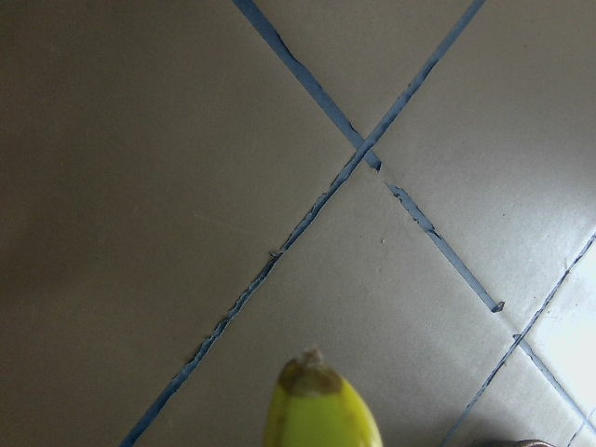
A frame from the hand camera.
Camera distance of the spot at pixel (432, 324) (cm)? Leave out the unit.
46.9

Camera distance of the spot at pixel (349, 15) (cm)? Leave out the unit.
30.4

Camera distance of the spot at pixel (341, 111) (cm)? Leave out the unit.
32.6

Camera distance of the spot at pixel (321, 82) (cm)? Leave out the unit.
31.0

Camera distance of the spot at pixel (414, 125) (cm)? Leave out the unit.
36.6

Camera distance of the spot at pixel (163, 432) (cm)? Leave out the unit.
33.9

